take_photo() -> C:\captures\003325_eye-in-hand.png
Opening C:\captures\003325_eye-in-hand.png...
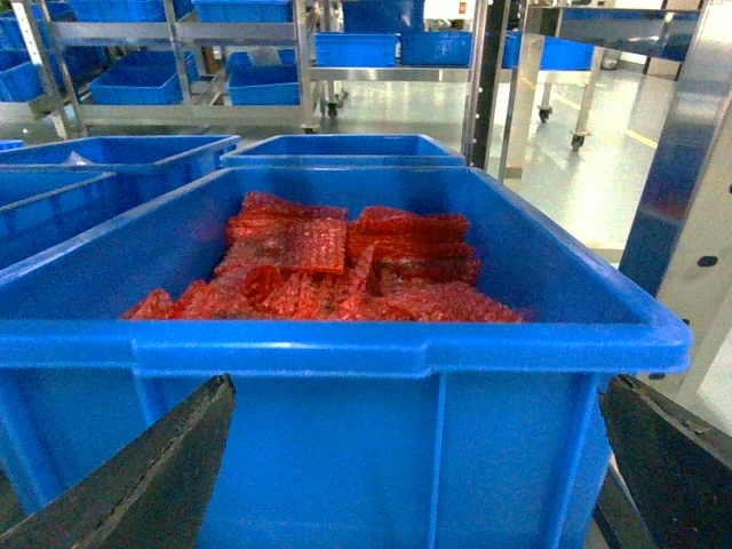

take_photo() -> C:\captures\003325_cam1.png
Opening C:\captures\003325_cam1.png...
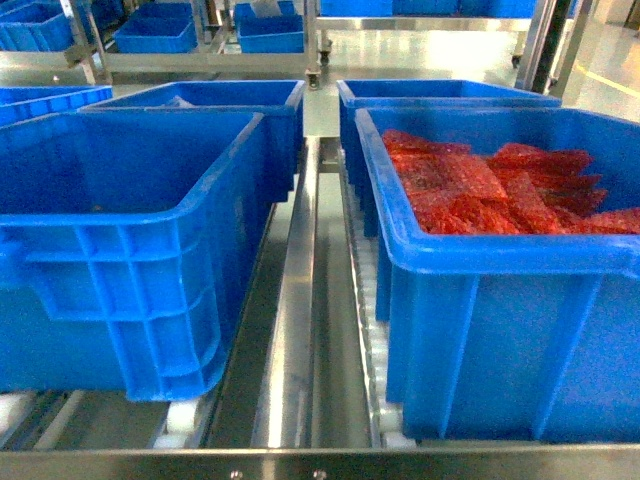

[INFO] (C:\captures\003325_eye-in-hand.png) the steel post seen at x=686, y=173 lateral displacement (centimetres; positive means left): -17.6
